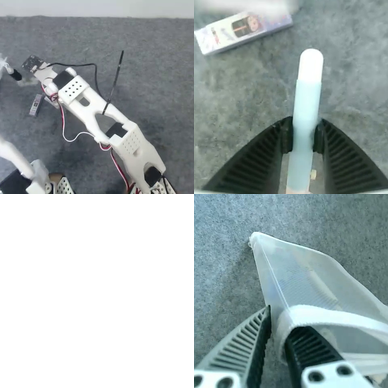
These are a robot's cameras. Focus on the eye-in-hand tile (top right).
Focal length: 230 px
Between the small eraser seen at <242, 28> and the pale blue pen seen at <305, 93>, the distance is 7.2 cm.
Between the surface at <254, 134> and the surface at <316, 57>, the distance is 8.2 cm.
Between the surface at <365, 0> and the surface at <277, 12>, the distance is 6.3 cm.
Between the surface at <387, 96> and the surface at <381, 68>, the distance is 2.1 cm.
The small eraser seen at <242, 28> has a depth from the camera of 16.2 cm.
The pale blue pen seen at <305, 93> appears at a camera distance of 12.5 cm.
